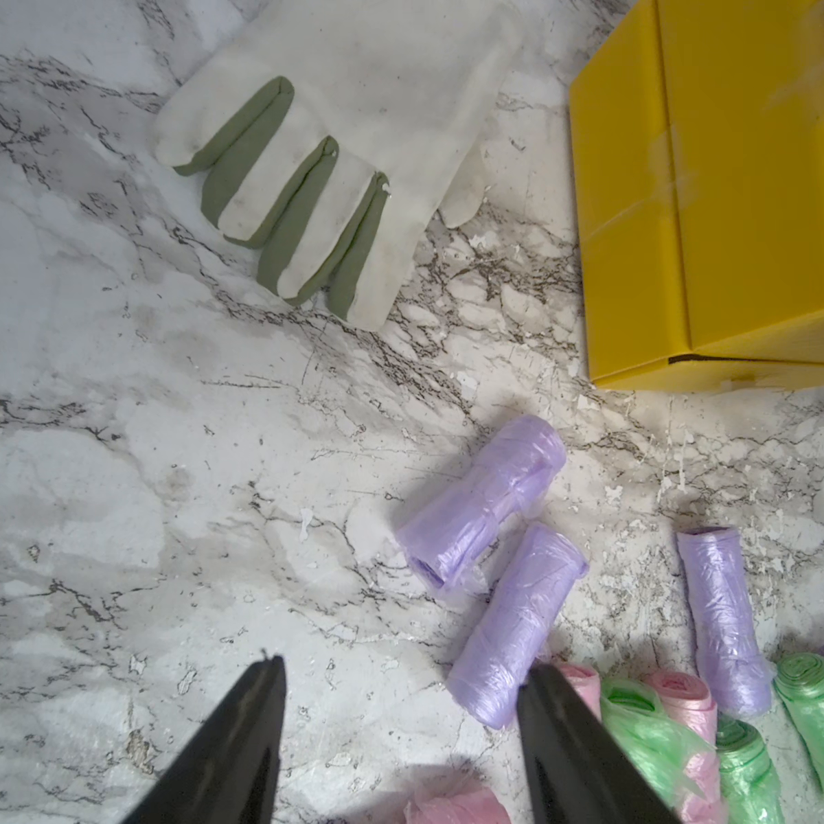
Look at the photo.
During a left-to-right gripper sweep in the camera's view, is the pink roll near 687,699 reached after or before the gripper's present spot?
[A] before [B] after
B
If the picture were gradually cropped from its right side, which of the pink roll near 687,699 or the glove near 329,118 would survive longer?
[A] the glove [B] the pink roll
A
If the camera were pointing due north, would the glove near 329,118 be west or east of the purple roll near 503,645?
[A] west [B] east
A
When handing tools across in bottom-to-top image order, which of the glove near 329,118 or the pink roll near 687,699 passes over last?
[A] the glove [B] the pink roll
A
